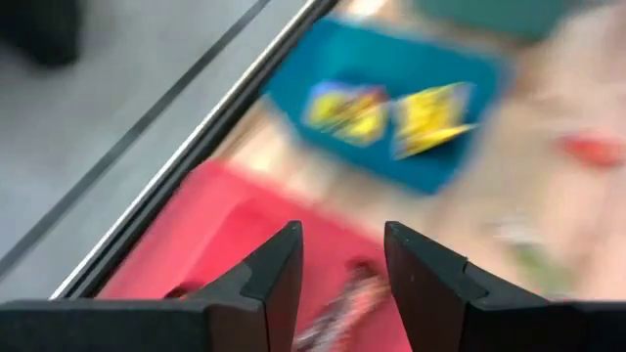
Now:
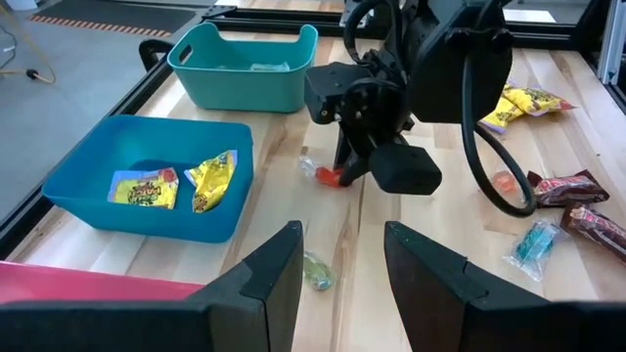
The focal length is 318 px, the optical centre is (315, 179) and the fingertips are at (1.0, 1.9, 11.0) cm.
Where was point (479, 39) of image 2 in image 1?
out of view
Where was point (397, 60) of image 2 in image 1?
out of view
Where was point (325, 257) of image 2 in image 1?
[562, 257]
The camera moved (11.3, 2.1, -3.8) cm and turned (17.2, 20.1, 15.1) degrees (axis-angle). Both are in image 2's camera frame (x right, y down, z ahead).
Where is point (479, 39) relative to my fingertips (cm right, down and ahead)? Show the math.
In image 1: out of view, so can't triangulate
Estimated depth ≈ 17.9 cm
Right of the camera = (x - centre x) × depth / focal length = (479 - 315) × 17.9 / 318 = 9.2 cm
Down from the camera = (y - centre y) × depth / focal length = (39 - 179) × 17.9 / 318 = -7.9 cm
Offset = (right, down, depth) - fingertips = (9.2, -7.9, 17.9) - (1.0, 1.9, 11.0) = (8.2, -9.8, 6.9) cm
Would closing now pinch that exact spot? no
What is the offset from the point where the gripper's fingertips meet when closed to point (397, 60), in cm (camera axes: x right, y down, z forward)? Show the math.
In image 1: out of view, so can't triangulate
Estimated depth ≈ 26.0 cm
Right of the camera = (x - centre x) × depth / focal length = (397 - 315) × 26.0 / 318 = 6.7 cm
Down from the camera = (y - centre y) × depth / focal length = (60 - 179) × 26.0 / 318 = -9.7 cm
Offset = (right, down, depth) - fingertips = (6.7, -9.7, 26.0) - (1.0, 1.9, 11.0) = (5.7, -11.6, 15.0) cm
Would closing now pinch that exact spot? no
